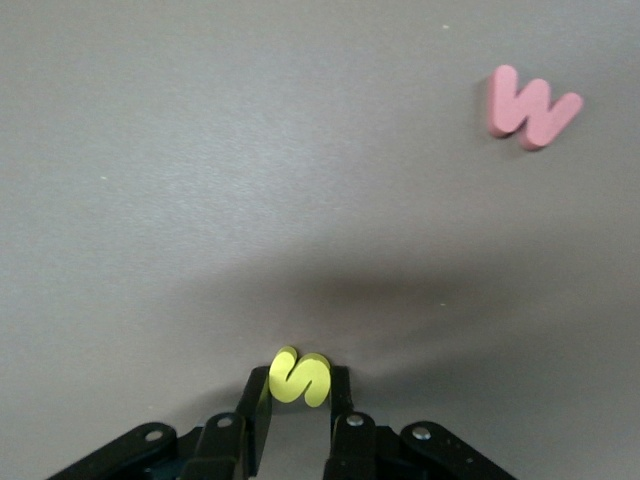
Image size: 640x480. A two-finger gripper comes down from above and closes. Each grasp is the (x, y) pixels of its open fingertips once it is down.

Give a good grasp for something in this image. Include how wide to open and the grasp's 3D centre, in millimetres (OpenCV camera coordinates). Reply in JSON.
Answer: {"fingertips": [[502, 169], [545, 59]], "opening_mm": 46, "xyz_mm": [79, -51, 152]}

